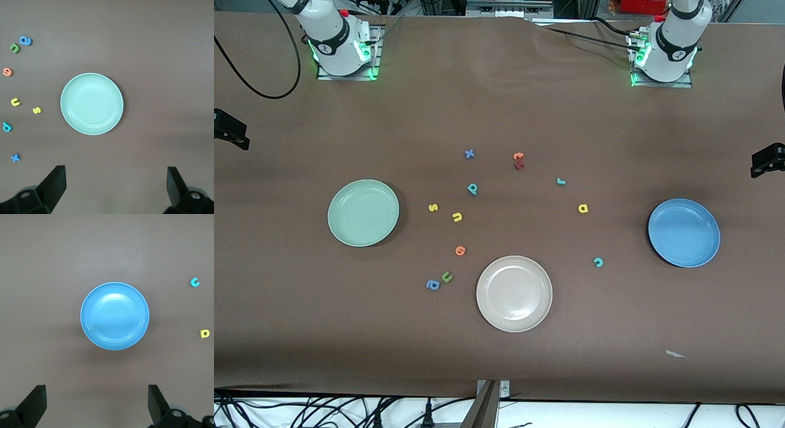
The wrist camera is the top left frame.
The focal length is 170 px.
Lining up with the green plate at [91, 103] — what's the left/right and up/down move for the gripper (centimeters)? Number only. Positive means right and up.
[-10.9, 2.6]
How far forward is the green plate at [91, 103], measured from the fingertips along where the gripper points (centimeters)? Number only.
40.8
